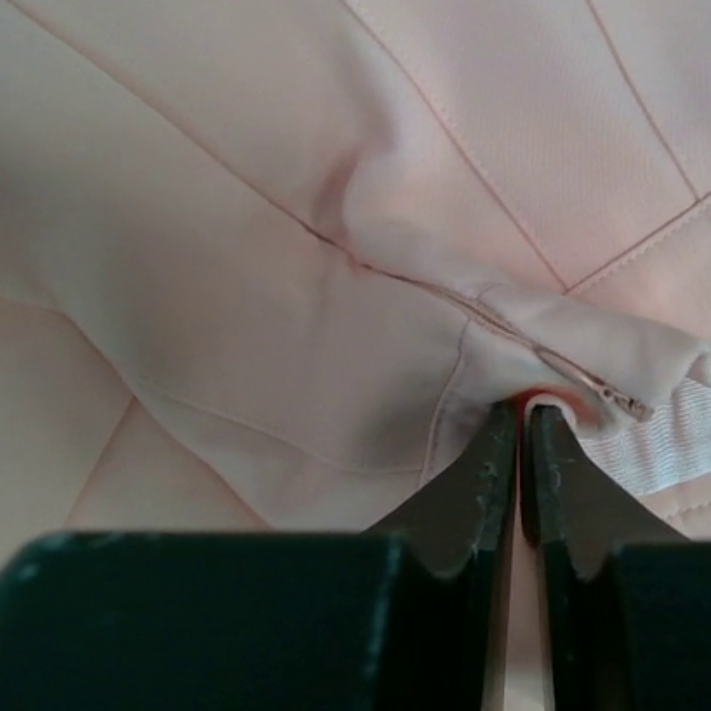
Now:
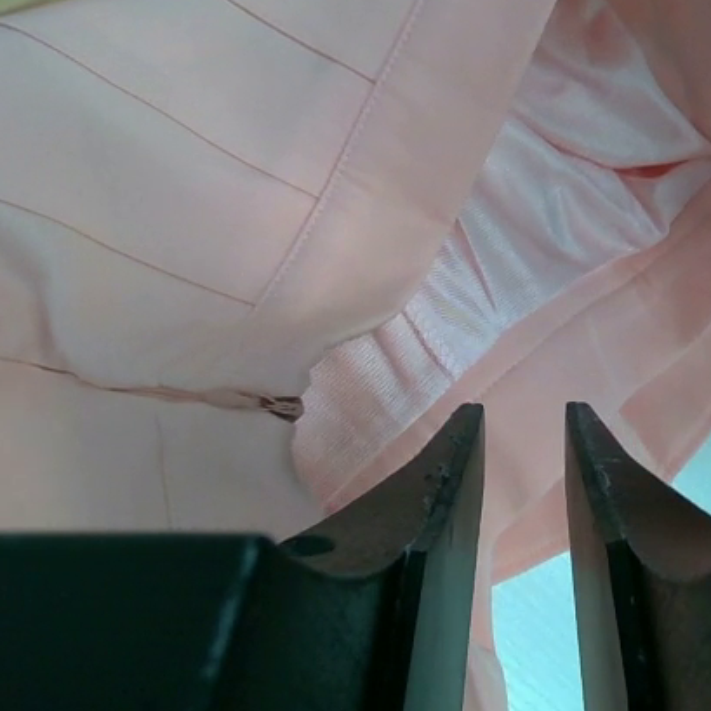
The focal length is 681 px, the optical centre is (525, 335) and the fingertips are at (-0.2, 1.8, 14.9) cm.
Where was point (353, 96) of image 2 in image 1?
out of view
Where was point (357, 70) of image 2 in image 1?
out of view
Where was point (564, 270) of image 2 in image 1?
out of view
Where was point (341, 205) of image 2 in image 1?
out of view
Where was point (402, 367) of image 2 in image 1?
[682, 423]
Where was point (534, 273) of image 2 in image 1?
out of view
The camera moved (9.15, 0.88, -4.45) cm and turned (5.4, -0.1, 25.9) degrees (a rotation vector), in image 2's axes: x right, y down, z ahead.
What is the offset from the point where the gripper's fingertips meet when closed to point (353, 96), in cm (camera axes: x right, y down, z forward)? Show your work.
Match in image 1: out of view, so can't triangulate
Depth ≈ 20.2 cm
Right of the camera = (x - centre x) × depth / focal length = (353 - 525) × 20.2 / 681 = -5.1 cm
Down from the camera = (y - centre y) × depth / focal length = (96 - 335) × 20.2 / 681 = -7.1 cm
Offset = (right, down, depth) - fingertips = (-5.1, -7.1, 20.2) - (-0.2, 1.8, 14.9) = (-4.9, -8.9, 5.3) cm
Between the fingers? no
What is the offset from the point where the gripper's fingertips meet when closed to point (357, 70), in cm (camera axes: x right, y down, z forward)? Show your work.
Match in image 1: out of view, so can't triangulate
Depth ≈ 20.2 cm
Right of the camera = (x - centre x) × depth / focal length = (357 - 525) × 20.2 / 681 = -5.0 cm
Down from the camera = (y - centre y) × depth / focal length = (70 - 335) × 20.2 / 681 = -7.9 cm
Offset = (right, down, depth) - fingertips = (-5.0, -7.9, 20.2) - (-0.2, 1.8, 14.9) = (-4.8, -9.7, 5.3) cm
Between the fingers? no
